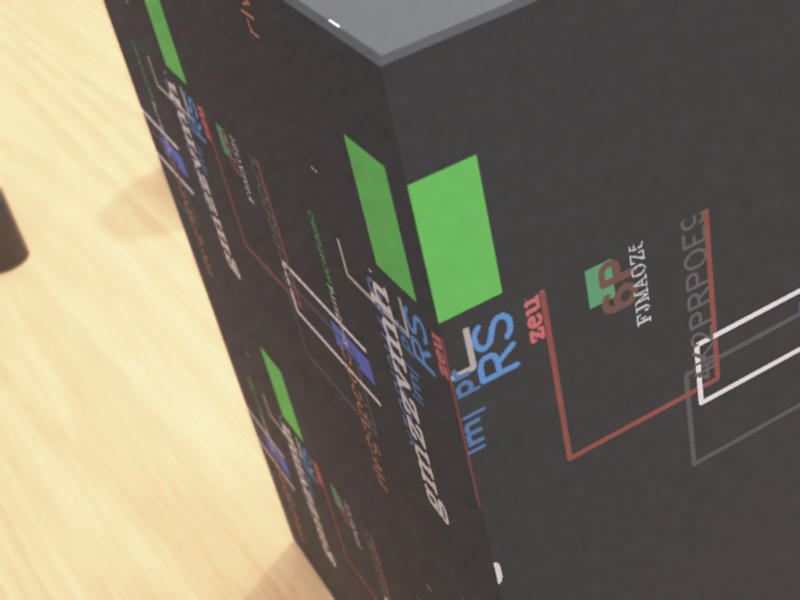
- Estimate how far from the lens the spot at (267, 439) is. Answer in cm.
- 34.4 cm.
- If you measured from the camera, would the spot at (3, 373) or the spot at (710, 579) be closer?
- The spot at (710, 579).
- How far into the scene is the spot at (201, 233), counting from the camera? Answer in cm.
- 29.9 cm.
- Let me check the distance from the spot at (614, 559) to the spot at (3, 373). Answer in cm.
- 32.9 cm.
- camera to the spot at (223, 45) distance pls
Answer in cm.
- 20.7 cm.
- In the actual world, the spot at (628, 557) is how far from the spot at (267, 439)? Answer in cm.
- 15.2 cm.
